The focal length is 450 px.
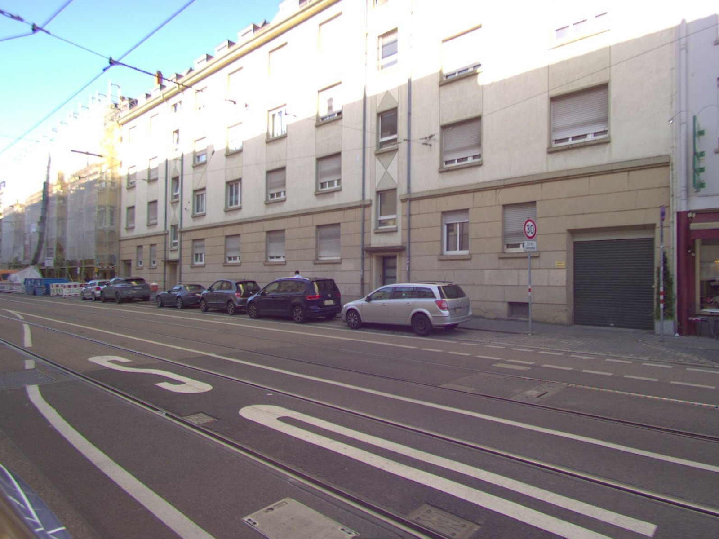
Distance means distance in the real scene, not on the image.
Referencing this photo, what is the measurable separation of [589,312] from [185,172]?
27048 mm

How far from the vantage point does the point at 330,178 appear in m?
21.5

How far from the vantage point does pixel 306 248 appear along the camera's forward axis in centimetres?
2220

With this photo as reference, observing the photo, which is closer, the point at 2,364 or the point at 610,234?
the point at 2,364

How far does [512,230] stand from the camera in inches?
596

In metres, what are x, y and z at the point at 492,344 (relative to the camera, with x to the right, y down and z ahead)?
(3.31, 1.82, 11.02)

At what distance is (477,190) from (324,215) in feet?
26.4

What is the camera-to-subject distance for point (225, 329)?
43.2ft

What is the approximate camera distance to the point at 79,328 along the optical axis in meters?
13.1

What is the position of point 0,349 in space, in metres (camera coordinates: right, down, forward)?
(-7.16, 1.56, 9.23)

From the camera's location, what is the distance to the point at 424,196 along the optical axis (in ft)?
56.8

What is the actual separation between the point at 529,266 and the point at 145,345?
37.1ft

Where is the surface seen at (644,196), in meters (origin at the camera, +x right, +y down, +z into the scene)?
(8.00, -1.99, 12.28)

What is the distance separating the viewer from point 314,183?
21.9m

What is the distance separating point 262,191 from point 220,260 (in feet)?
18.2

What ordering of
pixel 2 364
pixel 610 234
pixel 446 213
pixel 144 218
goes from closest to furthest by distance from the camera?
pixel 2 364
pixel 610 234
pixel 446 213
pixel 144 218

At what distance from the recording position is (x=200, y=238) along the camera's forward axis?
29.5 meters

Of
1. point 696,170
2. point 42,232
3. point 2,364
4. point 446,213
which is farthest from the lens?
point 42,232

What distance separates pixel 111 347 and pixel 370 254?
1158 cm

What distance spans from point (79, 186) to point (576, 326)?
4254cm

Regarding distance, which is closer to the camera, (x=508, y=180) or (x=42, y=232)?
(x=508, y=180)

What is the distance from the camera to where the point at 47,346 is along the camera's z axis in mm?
9474
